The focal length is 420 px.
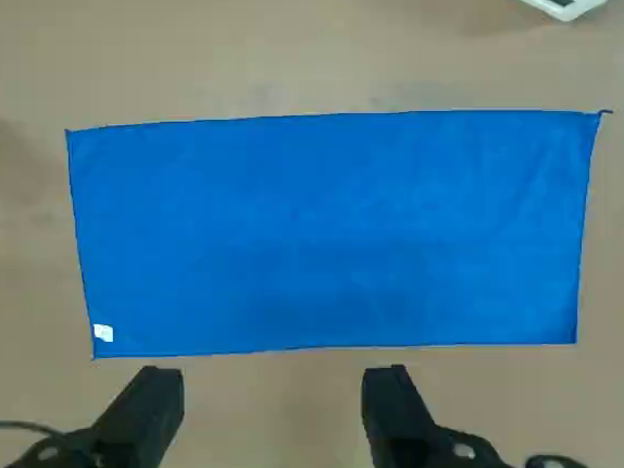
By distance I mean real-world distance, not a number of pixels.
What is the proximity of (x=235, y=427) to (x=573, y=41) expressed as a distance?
74.8 centimetres

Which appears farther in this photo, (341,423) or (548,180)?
(341,423)

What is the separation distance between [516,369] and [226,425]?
1.524 ft

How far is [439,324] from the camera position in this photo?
63.9 cm

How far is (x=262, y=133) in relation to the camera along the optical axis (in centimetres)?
58.8

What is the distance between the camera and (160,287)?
619mm

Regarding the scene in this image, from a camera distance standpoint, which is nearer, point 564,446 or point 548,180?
point 548,180

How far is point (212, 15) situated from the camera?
0.564 m

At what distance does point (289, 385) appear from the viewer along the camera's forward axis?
650 mm

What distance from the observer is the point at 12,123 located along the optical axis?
0.579 m

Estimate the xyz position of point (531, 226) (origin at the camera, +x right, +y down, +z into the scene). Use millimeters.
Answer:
(320, -10, 618)

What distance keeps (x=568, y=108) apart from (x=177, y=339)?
656 millimetres

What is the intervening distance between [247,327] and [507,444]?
0.461 meters

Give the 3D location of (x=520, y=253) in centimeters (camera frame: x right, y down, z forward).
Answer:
(30.7, 2.8, 62.4)

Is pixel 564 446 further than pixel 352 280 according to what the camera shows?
Yes

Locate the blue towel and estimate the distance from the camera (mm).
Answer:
(331, 232), 612 mm

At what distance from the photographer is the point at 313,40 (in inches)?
22.56

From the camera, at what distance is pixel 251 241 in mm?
611
